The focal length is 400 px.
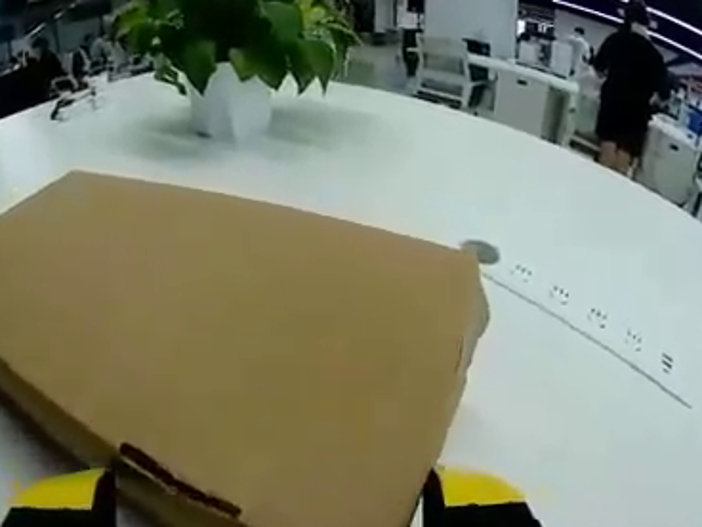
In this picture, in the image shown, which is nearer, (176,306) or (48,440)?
(176,306)

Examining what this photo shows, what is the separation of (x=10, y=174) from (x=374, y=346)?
738 millimetres

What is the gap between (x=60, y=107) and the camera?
2.856 ft

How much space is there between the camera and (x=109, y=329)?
0.125 m

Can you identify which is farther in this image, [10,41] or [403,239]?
[10,41]

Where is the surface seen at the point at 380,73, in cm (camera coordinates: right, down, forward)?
(47.3, -242.6, 477.5)

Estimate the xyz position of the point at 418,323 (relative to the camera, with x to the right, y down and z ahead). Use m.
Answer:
(0.025, 0.021, 0.145)

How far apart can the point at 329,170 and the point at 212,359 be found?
0.411m

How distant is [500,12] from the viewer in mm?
4299

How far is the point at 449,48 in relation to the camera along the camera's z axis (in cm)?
283.0

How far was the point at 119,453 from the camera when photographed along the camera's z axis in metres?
0.089

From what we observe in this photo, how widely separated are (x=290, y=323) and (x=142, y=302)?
0.059 meters

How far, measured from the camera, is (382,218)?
0.407 m

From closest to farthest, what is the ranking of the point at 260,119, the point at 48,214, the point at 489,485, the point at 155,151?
1. the point at 489,485
2. the point at 48,214
3. the point at 155,151
4. the point at 260,119

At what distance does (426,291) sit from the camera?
0.529ft

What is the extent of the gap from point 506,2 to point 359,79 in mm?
2365

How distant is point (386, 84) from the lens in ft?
14.913

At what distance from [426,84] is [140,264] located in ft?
11.016

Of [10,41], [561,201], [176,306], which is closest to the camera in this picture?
[176,306]

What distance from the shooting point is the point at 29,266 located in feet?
0.498

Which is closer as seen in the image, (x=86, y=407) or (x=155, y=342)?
(x=86, y=407)

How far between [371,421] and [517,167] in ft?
1.954

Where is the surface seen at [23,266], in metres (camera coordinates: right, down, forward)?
(-0.160, -0.002, 0.151)
